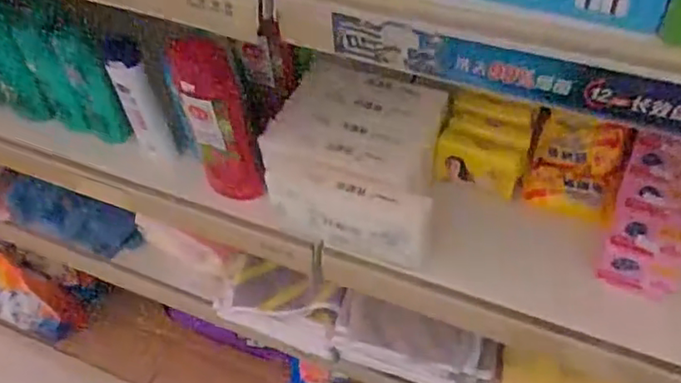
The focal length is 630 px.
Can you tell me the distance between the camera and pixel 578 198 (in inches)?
28.63

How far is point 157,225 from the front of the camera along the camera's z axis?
1034mm

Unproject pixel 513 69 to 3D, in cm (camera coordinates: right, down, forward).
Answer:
(11.4, -8.0, 41.6)

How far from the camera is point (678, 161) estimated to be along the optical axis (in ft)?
2.24

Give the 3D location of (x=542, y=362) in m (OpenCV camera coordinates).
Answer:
(0.270, 0.229, 0.843)

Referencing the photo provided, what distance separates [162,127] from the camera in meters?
0.79

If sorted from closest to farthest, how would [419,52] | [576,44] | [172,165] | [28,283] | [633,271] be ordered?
[576,44]
[419,52]
[633,271]
[172,165]
[28,283]

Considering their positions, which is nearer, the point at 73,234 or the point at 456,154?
the point at 456,154

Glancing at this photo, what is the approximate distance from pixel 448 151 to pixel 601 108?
350 millimetres

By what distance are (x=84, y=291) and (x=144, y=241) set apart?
0.46 m

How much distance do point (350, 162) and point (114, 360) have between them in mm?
1028

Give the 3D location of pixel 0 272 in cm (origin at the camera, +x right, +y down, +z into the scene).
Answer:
(-71.7, 17.1, 133.1)

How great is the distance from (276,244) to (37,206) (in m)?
0.59

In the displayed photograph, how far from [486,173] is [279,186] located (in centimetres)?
24.4

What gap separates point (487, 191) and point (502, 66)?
345 millimetres

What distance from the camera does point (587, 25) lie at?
15.43 inches

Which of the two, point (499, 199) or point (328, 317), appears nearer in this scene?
point (499, 199)

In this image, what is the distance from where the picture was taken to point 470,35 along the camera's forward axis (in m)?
0.42

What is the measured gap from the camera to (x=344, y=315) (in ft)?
2.86

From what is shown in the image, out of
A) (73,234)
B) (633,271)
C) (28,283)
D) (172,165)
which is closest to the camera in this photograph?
(633,271)

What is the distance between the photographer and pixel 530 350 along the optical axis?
0.84 m

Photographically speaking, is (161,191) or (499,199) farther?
(161,191)

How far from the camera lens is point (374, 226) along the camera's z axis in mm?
679
